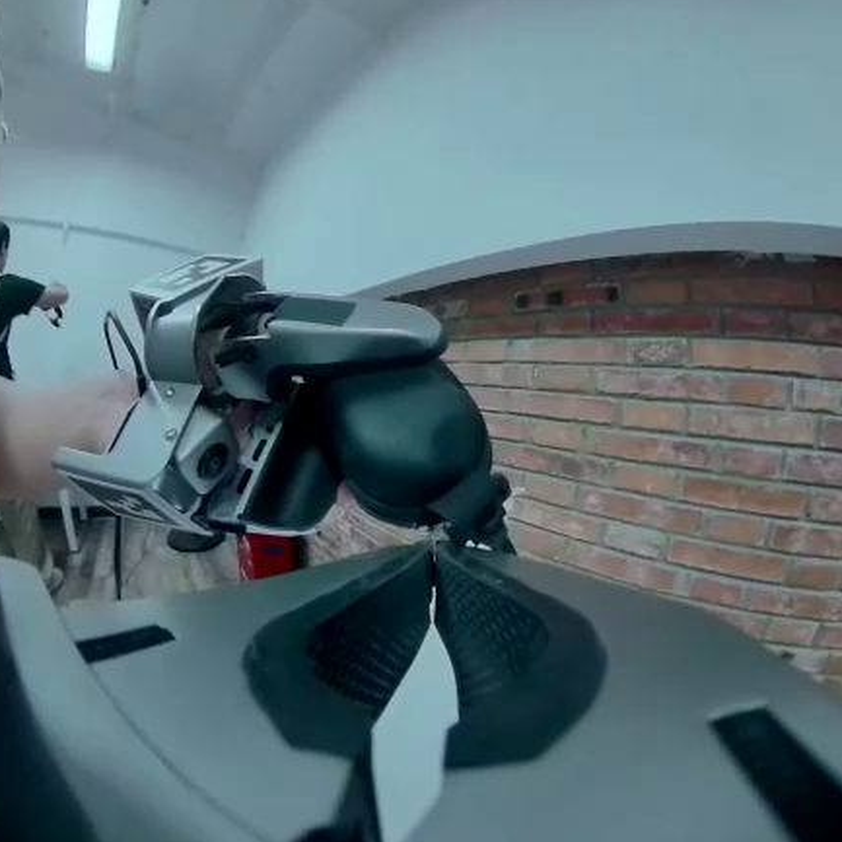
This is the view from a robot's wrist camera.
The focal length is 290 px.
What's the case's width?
Looks like 0.064 meters.

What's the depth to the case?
About 0.112 meters from the camera.

